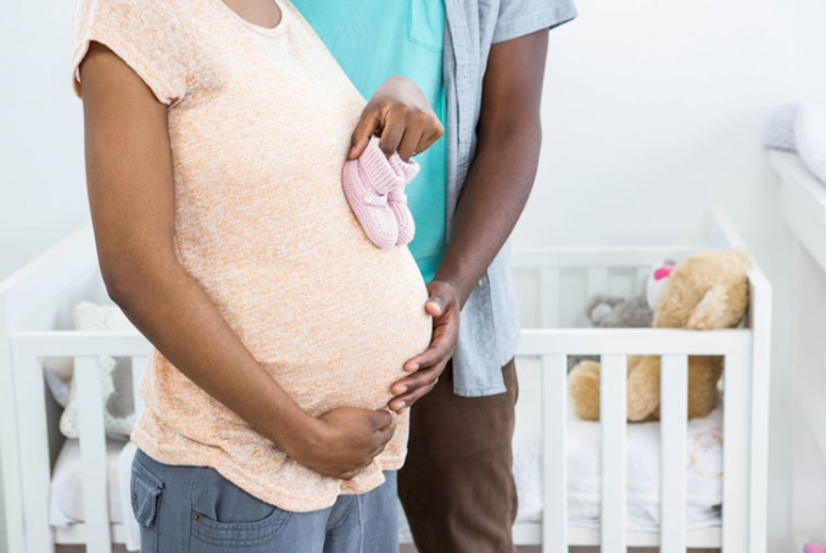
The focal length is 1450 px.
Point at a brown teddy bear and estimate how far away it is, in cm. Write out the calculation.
Position in the image: (677, 308)
Endpoints: (597, 418), (746, 255)
Span in pixels = sqrt((746 - 597)**2 + (418 - 255)**2) = 221 px
Real span ~ 48.0 cm
Depth = focal length * real span / span in pixels = 1450 * 48.0 / 221 = 314.9 cm
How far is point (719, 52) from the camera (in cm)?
377.5
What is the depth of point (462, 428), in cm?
253.1
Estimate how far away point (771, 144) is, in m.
3.79
